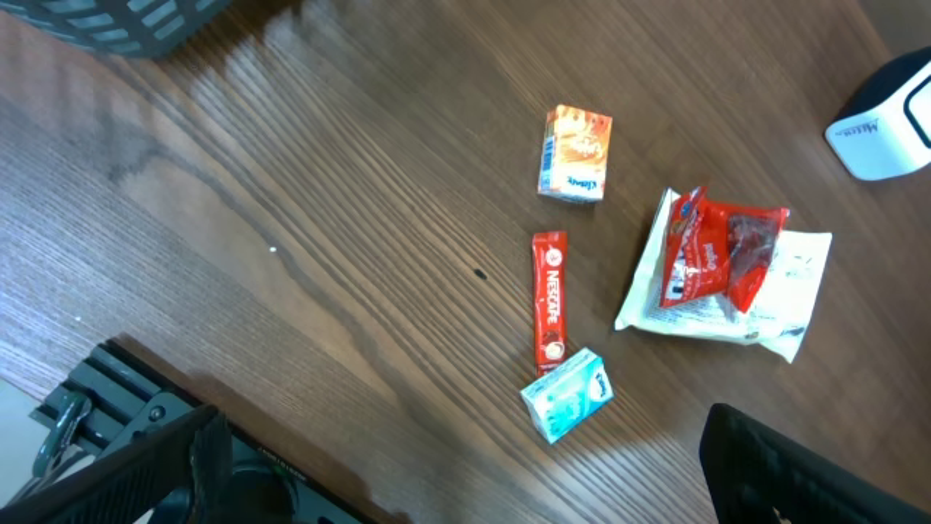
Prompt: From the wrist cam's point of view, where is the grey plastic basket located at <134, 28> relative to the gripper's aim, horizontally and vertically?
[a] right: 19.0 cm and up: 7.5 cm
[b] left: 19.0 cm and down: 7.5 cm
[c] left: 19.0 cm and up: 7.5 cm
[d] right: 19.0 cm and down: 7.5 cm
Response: [c] left: 19.0 cm and up: 7.5 cm

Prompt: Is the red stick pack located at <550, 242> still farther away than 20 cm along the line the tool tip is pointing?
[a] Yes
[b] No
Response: [a] Yes

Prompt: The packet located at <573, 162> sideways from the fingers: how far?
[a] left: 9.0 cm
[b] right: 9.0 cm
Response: [b] right: 9.0 cm

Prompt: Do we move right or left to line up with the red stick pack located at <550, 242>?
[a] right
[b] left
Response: [a] right

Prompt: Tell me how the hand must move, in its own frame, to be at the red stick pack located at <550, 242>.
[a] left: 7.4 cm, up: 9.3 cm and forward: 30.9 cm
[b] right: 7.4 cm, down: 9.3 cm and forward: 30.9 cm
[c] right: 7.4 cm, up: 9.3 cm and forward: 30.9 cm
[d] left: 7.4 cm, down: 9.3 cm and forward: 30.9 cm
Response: [b] right: 7.4 cm, down: 9.3 cm and forward: 30.9 cm

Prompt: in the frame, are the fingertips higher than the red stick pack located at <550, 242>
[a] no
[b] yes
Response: [a] no

